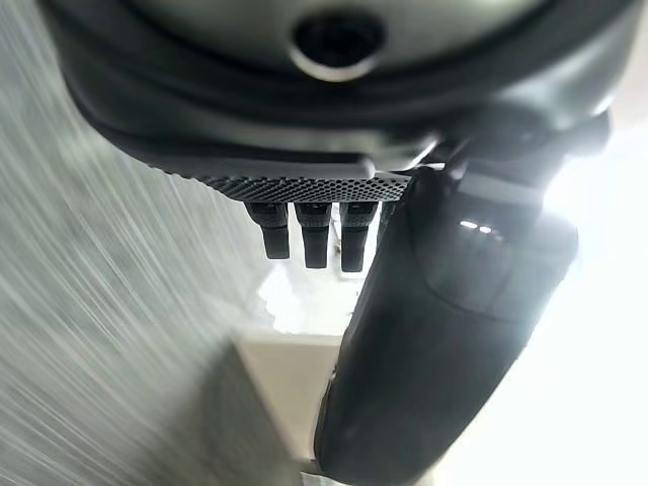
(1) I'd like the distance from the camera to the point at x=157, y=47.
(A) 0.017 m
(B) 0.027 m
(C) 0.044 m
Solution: C
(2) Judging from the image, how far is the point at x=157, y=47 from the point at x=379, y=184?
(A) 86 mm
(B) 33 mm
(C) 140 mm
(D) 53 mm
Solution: D
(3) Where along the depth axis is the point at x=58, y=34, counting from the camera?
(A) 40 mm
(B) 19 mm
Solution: A
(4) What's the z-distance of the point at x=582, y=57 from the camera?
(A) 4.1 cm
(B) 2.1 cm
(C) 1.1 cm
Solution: A
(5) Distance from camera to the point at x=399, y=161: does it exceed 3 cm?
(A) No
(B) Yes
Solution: B
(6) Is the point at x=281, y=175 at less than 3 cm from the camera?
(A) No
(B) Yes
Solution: A
